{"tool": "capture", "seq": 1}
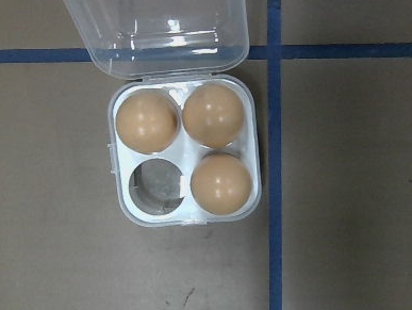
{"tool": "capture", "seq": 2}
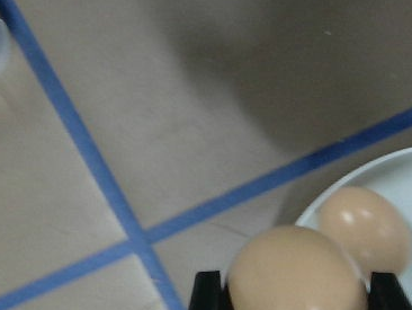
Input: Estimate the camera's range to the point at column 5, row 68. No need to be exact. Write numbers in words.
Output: eleven inches
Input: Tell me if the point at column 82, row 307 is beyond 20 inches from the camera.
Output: no
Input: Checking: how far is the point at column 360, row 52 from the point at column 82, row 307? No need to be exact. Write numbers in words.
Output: eight inches
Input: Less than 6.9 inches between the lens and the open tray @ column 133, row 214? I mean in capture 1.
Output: no
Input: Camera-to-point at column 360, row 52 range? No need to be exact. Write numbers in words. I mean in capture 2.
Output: ten inches
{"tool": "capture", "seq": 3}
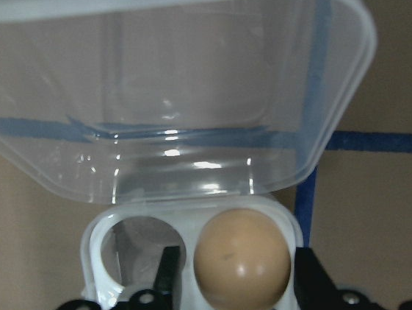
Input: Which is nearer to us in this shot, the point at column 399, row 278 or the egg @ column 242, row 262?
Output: the egg @ column 242, row 262
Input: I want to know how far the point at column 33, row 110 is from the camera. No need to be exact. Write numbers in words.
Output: seven inches
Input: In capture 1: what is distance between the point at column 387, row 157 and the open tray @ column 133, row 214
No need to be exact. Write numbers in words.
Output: eight inches
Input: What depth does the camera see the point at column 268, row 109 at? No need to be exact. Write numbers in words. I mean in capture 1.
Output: fourteen inches
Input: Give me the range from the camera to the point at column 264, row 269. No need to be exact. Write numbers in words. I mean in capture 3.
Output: five inches
